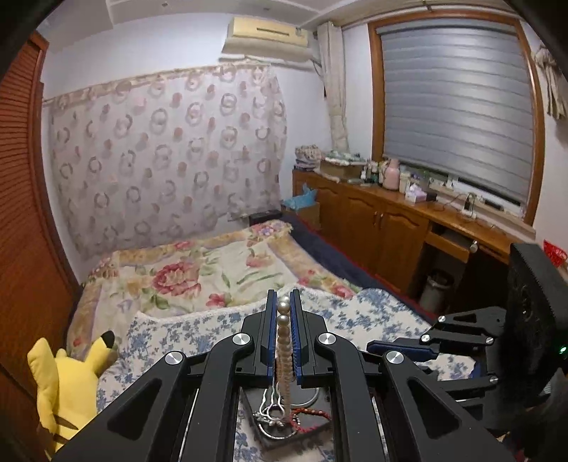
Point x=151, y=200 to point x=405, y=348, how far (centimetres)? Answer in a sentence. The distance of point x=151, y=200 from point x=405, y=348 is about 203 centimetres.
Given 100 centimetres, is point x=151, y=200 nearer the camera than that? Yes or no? No.
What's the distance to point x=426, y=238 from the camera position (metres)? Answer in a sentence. From the lens, point x=426, y=238 is about 1.16 metres away.
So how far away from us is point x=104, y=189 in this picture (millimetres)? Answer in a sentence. From where the picture was taken, point x=104, y=189 is about 1372 millimetres away.
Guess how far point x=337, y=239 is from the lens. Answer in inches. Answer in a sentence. The distance between the lens and point x=337, y=239 is 76 inches.
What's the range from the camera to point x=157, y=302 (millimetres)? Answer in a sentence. Seen from the camera, point x=157, y=302 lies at a depth of 822 millimetres.
